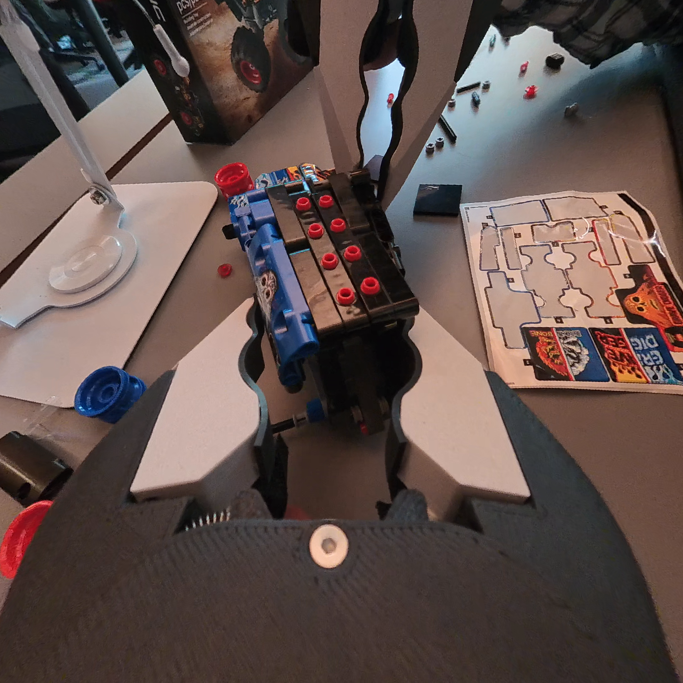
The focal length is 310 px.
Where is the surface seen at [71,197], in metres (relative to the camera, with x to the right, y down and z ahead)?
(-0.300, -0.160, 0.327)

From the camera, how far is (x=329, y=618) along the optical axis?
4.3cm

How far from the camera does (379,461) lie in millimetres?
156

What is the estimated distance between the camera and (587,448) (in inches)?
5.77

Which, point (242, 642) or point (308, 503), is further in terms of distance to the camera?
point (308, 503)

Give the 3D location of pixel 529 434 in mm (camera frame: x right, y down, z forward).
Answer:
(43, 21, 74)

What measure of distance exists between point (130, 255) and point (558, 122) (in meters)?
0.376

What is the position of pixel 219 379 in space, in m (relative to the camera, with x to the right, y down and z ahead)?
(-0.035, 0.011, 0.087)

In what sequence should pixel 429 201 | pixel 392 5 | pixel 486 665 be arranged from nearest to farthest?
pixel 486 665
pixel 392 5
pixel 429 201

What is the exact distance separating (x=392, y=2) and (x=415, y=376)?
179 mm

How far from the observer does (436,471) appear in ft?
0.217

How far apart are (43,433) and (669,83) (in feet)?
1.699

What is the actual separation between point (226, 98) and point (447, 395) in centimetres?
36.5

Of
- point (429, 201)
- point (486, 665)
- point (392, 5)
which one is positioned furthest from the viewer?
point (429, 201)

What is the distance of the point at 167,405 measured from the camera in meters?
0.079

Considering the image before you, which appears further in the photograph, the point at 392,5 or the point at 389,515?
the point at 392,5

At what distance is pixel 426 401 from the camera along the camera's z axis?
82 mm

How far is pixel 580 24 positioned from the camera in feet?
0.761

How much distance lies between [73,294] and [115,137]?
0.283 meters

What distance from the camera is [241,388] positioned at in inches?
3.31

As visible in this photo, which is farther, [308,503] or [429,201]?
[429,201]

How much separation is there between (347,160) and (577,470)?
0.150 m

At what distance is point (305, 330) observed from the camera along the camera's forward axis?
9.1 cm
